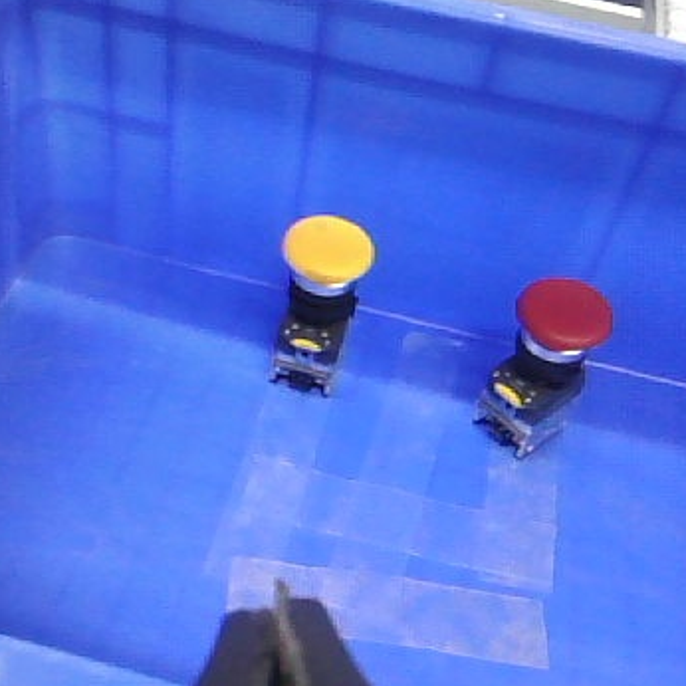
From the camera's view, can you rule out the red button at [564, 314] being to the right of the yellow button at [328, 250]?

no

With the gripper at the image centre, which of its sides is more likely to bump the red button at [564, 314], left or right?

right

